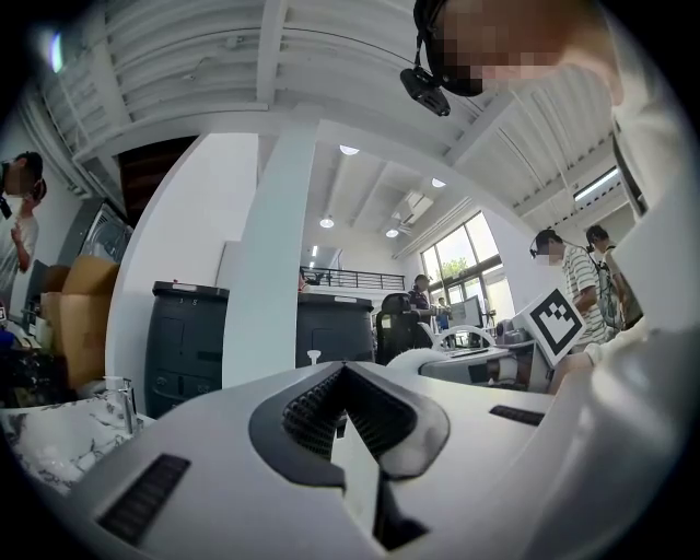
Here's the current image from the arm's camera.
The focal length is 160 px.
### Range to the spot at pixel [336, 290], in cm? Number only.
660.4

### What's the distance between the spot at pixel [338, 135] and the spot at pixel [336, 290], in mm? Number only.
5712

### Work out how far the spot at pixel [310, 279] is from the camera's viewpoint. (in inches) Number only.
268.0

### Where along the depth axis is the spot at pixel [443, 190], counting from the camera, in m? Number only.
4.983

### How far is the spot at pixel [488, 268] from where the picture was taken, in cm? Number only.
427.7

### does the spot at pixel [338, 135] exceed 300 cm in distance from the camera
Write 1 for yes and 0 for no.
0

